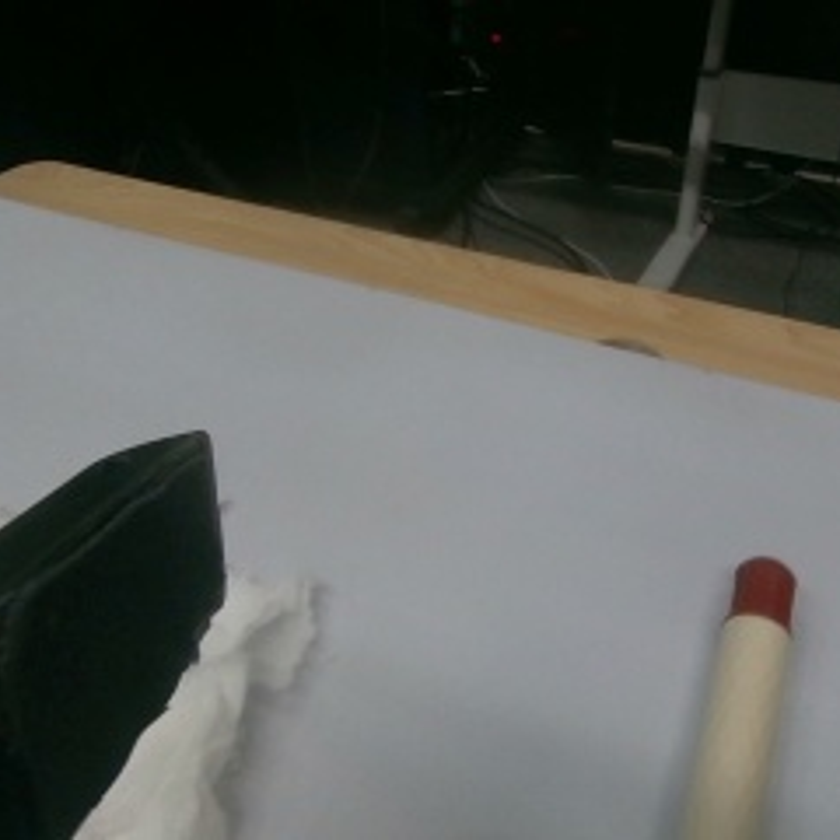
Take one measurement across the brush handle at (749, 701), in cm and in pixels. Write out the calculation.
Physical span ≈ 2.4 cm
Endpoints: (706, 694), (782, 708)
Apparent span = √((782 - 706)² + (708 - 694)²) = 77 px
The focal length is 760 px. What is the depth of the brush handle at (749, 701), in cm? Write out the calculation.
Distance = focal length × physical span / apparent span = 760 × 2.4 / 77 = 23.7 cm
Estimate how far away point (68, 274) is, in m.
0.466
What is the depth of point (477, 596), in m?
0.288
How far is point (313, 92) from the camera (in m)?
1.485
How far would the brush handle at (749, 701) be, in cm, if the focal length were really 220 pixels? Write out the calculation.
Distance = focal length × physical span / apparent span = 220 × 2.4 / 77 = 6.9 cm
